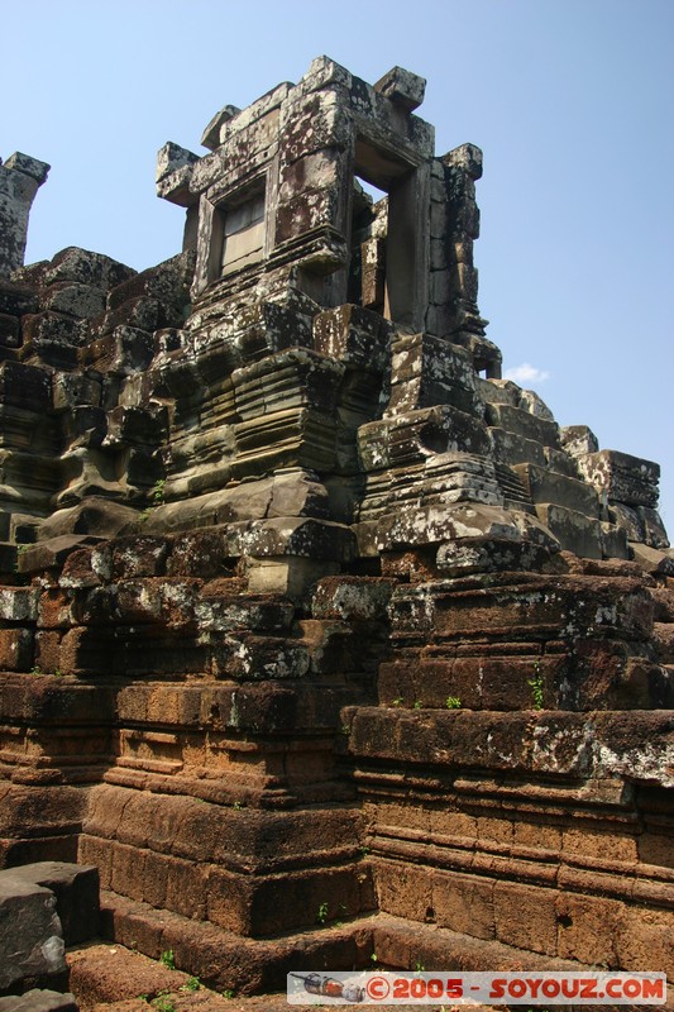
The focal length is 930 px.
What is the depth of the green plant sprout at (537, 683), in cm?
503.9
